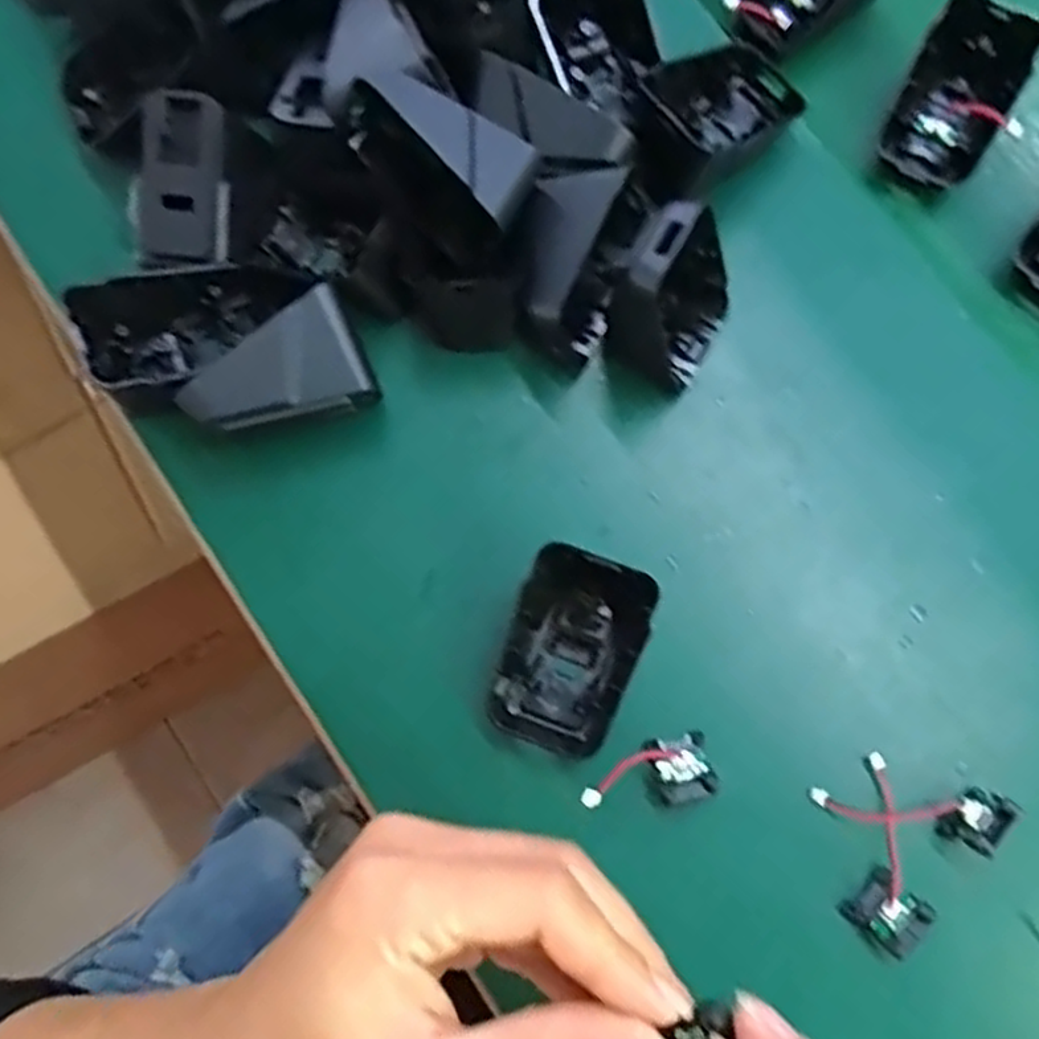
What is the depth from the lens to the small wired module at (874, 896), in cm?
31.0
